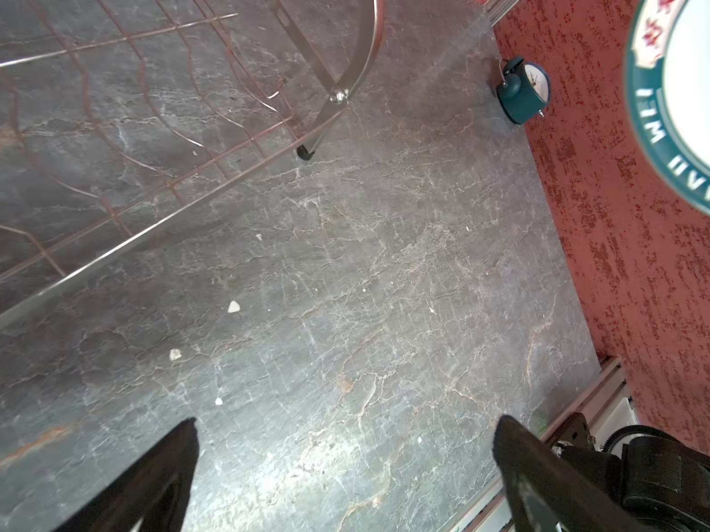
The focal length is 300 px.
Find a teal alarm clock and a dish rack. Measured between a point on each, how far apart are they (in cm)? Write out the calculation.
Teal alarm clock: at (522, 91), depth ~ 52.0 cm
Dish rack: at (31, 204), depth ~ 18.4 cm
Offset across the image ~ 55.8 cm
Depth offset = 52.0 - 18.4 = 33.6 cm
Total distance = sqrt(offset across the image**2 + depth offset**2) = sqrt(55.8**2 + 33.6**2) = 65.1 cm
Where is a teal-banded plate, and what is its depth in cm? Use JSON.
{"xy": [700, 67], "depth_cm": 15.5}
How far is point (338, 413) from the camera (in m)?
0.26
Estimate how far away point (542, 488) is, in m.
0.07
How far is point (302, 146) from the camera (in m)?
0.29
